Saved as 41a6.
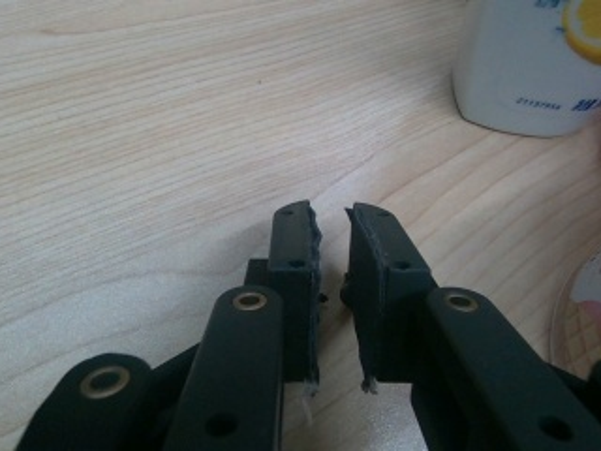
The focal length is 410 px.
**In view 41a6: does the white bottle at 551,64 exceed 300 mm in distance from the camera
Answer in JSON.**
{"result": false}

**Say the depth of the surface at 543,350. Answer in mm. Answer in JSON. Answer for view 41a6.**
{"result_mm": 110}

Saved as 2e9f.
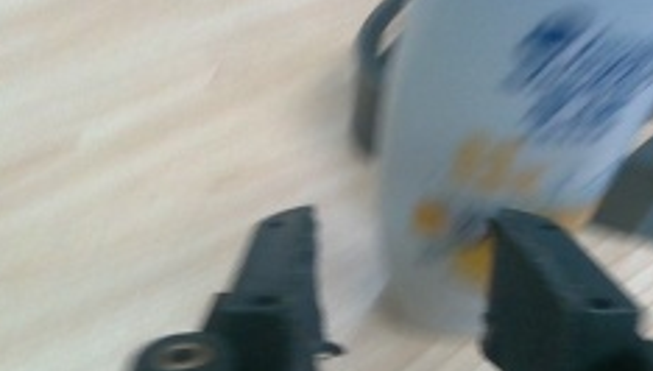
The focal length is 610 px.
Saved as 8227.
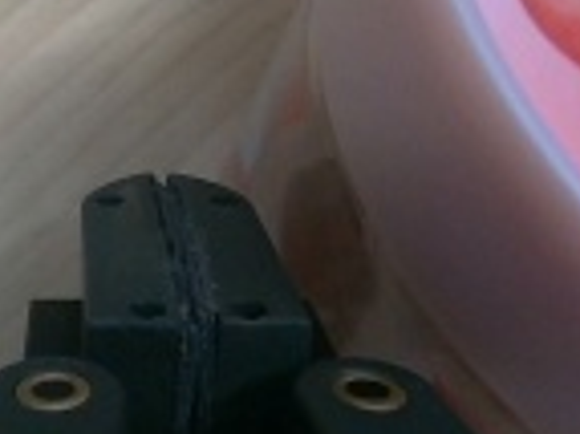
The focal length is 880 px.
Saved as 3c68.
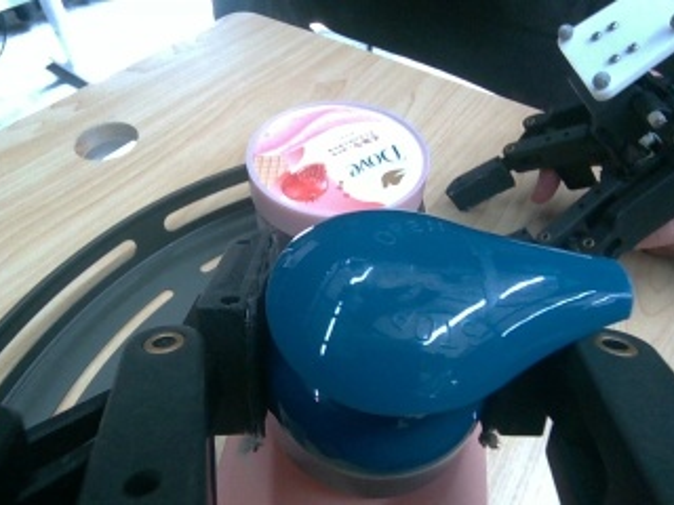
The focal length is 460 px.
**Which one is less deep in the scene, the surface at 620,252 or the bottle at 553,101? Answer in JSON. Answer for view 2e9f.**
{"result": "bottle at 553,101"}

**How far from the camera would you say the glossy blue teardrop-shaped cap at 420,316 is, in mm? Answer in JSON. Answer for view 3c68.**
{"result_mm": 68}

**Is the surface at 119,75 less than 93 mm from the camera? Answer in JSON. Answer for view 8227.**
{"result": false}

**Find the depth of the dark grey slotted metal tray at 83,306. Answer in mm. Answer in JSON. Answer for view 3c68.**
{"result_mm": 251}

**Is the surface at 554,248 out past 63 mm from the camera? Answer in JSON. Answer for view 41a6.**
{"result": true}

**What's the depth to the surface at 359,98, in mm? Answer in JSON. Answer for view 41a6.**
{"result_mm": 143}

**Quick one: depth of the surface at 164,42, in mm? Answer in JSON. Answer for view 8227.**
{"result_mm": 144}

